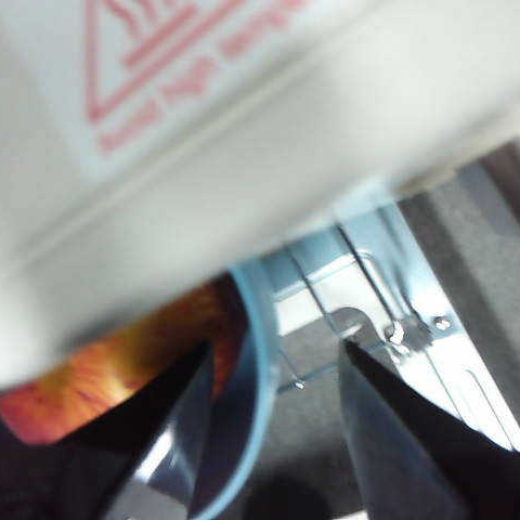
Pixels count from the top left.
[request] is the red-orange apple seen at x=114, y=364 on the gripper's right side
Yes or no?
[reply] No.
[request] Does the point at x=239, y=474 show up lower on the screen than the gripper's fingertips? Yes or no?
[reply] Yes.
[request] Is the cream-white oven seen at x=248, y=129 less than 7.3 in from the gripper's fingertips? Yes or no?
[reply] Yes.
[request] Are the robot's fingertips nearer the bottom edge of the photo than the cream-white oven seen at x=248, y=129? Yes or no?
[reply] Yes.
